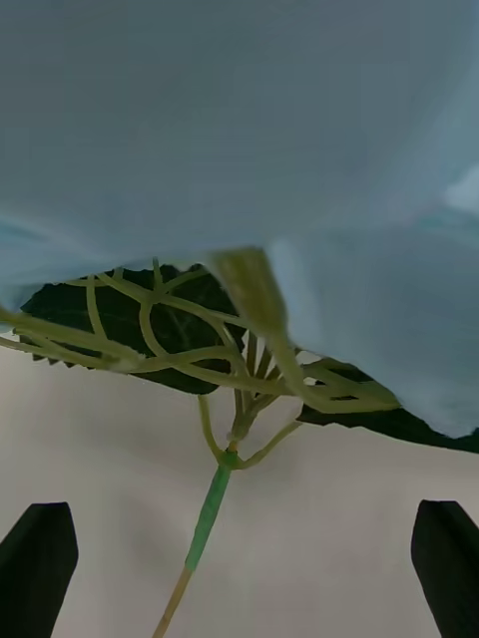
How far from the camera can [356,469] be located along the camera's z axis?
140 mm

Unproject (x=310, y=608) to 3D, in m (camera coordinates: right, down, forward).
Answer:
(0.030, 0.111, 0.150)

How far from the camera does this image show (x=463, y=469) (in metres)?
0.140

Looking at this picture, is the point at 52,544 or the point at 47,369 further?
the point at 47,369

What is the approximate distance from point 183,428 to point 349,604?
9.5cm

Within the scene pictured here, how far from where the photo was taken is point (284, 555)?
14.6 centimetres

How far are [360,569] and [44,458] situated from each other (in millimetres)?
125

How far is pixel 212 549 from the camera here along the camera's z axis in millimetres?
147

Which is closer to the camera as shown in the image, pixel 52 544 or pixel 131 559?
pixel 52 544

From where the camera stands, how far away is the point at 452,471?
14.0 centimetres

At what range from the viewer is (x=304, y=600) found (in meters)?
0.149

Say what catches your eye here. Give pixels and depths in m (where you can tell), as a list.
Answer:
- pale petals (239, 121)
- stem (207, 512): 0.144 m

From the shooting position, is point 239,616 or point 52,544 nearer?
point 52,544

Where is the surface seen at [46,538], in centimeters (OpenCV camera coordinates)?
(-4.2, 4.8, 8.6)

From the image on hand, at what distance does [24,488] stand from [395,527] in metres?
0.138

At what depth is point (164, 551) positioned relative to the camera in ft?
0.483

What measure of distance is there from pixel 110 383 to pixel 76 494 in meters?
0.046

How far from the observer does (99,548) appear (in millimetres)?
148
